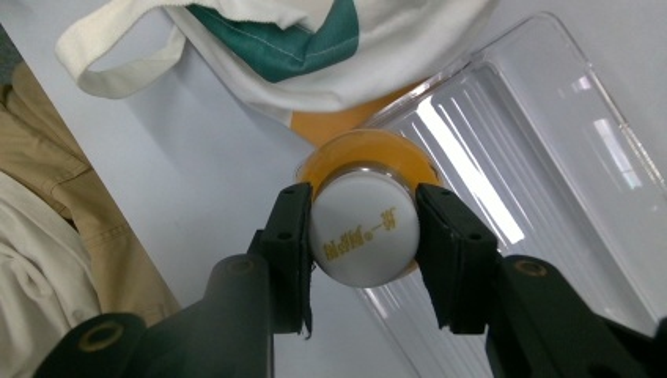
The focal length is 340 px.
1. Estimate the camera's range to the point at (128, 137). Report lengths in centimeters. Tell me briefly.
About 27.6 cm.
2. Estimate the camera's range to the white cap near (362, 229). Report lengths in centimeters. Tell me briefly.
About 8.8 cm.
3. Estimate the camera's range to the beige sleeve near (47, 237). Report lengths in centimeters. Tell me briefly.
About 35.2 cm.
4. Estimate the camera's range to the point at (368, 163). Report lengths in centimeters. Tell me briefly.
About 11.5 cm.
5. Estimate the camera's range to the point at (247, 77). Report lengths in centimeters. Tell me briefly.
About 19.8 cm.
6. Estimate the camera's range to the point at (329, 326). Report lengths in centimeters. Tell me briefly.
About 27.1 cm.
